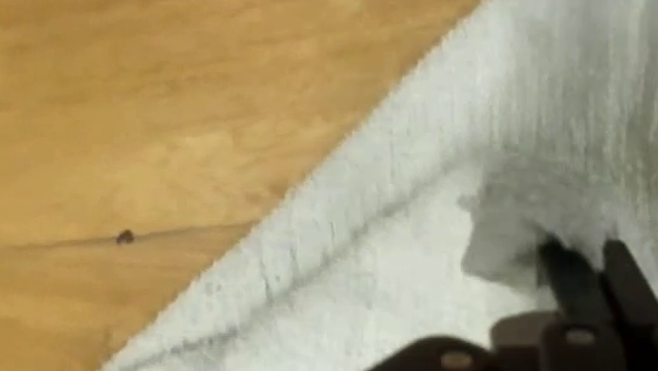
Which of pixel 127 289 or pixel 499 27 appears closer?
pixel 499 27

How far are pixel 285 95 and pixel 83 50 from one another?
65mm

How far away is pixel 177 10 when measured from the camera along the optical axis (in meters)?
0.273

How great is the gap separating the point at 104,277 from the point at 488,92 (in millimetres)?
143

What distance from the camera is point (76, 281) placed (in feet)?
0.990

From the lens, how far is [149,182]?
288mm

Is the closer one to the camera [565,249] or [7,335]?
[565,249]

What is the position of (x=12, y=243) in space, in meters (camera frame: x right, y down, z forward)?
(-0.102, 0.019, 0.303)

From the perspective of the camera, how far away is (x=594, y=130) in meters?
0.227

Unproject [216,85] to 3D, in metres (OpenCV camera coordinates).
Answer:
(-0.034, -0.031, 0.276)

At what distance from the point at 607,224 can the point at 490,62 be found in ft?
0.238

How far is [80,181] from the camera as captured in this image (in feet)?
0.962

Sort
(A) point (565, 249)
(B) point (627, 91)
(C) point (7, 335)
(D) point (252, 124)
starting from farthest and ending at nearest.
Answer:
1. (C) point (7, 335)
2. (D) point (252, 124)
3. (B) point (627, 91)
4. (A) point (565, 249)

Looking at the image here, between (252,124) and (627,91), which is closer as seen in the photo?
(627,91)

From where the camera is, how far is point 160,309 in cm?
29.6

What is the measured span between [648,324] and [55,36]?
0.213 metres

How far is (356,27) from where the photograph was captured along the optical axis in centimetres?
26.2

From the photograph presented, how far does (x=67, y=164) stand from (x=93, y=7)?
0.051 metres

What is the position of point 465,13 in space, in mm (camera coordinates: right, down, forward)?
(40, -50, 254)

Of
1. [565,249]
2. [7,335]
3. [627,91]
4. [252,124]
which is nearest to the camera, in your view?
[565,249]

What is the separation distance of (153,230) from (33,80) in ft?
0.195

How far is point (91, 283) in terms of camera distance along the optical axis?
301mm

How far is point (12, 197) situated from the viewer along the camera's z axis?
29.9cm
